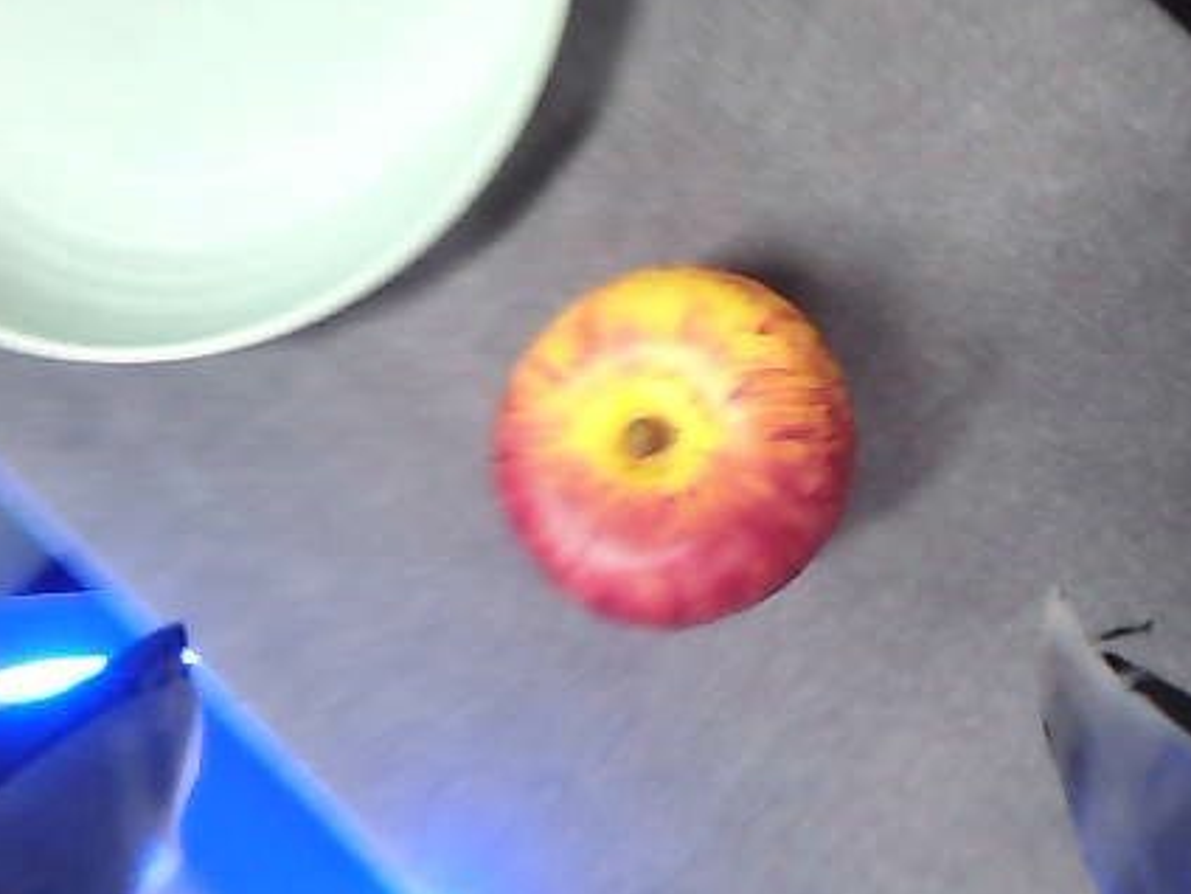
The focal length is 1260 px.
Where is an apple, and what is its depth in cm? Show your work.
Location: (672, 428)
Opposite edges: (514, 527), (835, 366)
Size in the image = √((835 − 514)² + (527 − 366)²) = 359 px
True size ≈ 6.9 cm
Depth = focal length × true size ÷ size in the image = 1260 × 6.9 ÷ 359 = 24.2 cm
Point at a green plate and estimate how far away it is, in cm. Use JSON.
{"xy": [130, 49], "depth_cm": 31.4}
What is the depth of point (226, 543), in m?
0.309
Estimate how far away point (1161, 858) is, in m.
0.103
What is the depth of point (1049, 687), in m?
0.120
